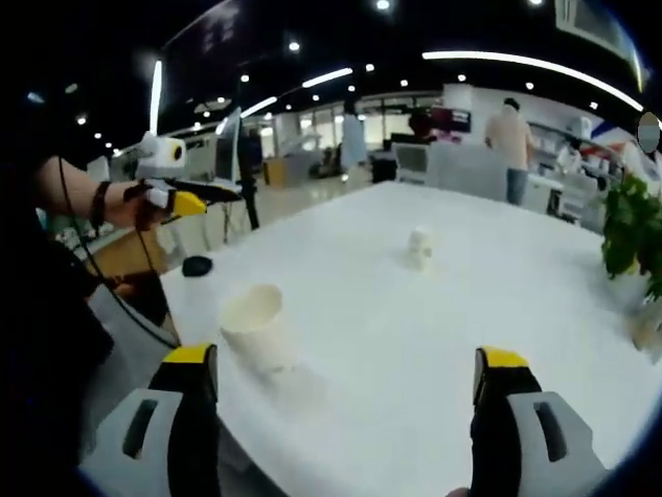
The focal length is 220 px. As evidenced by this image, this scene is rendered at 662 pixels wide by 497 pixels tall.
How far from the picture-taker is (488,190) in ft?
2.94

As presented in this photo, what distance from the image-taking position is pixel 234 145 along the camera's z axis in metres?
0.54

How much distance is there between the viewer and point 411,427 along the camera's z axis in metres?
0.16

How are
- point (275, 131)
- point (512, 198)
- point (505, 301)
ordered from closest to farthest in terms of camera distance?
point (505, 301)
point (512, 198)
point (275, 131)

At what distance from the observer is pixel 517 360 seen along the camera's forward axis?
65 millimetres

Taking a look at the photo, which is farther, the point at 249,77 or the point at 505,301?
the point at 249,77

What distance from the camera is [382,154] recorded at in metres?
4.29

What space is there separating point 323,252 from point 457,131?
295.8 cm

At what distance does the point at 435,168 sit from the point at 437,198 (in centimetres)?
29.9

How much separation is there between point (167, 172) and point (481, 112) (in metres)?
5.39

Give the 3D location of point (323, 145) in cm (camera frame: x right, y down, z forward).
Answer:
(-22.3, -276.5, 555.0)

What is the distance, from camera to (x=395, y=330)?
290 millimetres

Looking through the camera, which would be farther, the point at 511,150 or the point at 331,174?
the point at 331,174

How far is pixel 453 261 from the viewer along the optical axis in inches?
16.96

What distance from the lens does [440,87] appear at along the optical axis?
12.514ft

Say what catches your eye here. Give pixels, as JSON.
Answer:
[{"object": "plant", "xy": [631, 232]}]

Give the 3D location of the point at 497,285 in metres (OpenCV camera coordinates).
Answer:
(0.317, 0.070, 0.335)

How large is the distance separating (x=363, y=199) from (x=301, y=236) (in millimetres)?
406
